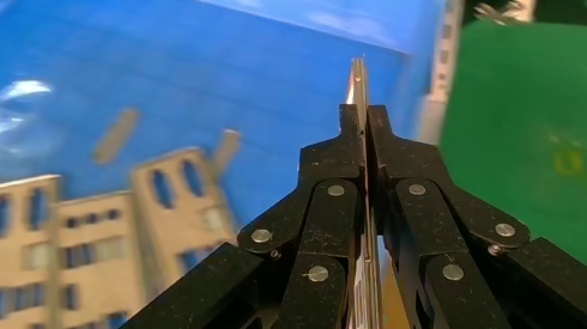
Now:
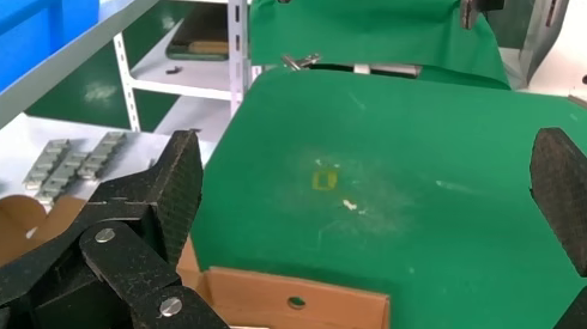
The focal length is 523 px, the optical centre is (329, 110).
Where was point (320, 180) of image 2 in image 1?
[563, 161]
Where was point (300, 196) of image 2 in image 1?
[547, 182]
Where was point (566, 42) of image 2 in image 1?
out of view
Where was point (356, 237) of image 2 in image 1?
out of view
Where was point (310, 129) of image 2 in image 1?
[537, 99]
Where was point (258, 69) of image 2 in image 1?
hidden
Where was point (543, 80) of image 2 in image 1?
out of view
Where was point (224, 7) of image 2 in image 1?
out of view
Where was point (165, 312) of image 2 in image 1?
on the gripper
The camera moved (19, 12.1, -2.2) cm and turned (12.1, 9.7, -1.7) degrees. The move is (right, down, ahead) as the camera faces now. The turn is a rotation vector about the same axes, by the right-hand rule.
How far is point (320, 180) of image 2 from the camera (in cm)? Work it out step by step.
Same point in image 1: (563, 161)
Lens distortion: small
With the camera's turn undone = (563, 161) rotated by (-12.1, -9.7, 1.7) degrees = (468, 276)
Parallax in x = 468 - 320 = 148 px
Pixels from centre = 468 - 329 = 139 px
Depth = (focal length · move right - pixels from centre · move ahead) / parallax = (523 · 19 - 139 · (-2.2)) / 148 = (9937 - (-305.8)) / 148 = 10242.8 / 148 = 69.2 cm
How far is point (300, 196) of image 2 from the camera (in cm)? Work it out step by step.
Same point in image 1: (547, 182)
Lens distortion: small
With the camera's turn undone = (547, 182) rotated by (-12.1, -9.7, 1.7) degrees = (454, 298)
Parallax in x = 454 - 300 = 154 px
Pixels from centre = 454 - 329 = 125 px
Depth = (focal length · move right - pixels from centre · move ahead) / parallax = (523 · 19 - 125 · (-2.2)) / 154 = (9937 - (-275)) / 154 = 10212 / 154 = 66.3 cm
